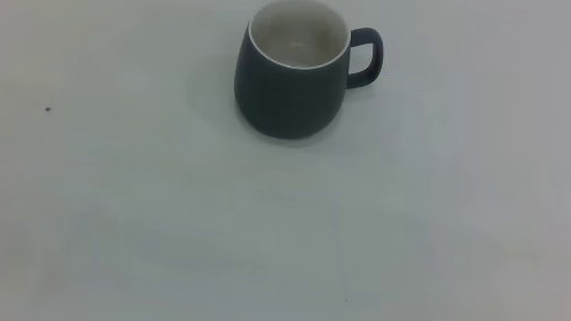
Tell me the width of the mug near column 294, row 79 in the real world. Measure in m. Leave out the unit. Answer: 0.093
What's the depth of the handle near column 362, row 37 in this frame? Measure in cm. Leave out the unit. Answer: 59.0
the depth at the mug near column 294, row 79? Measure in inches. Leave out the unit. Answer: 20.4
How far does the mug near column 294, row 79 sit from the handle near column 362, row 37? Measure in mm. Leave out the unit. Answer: 109
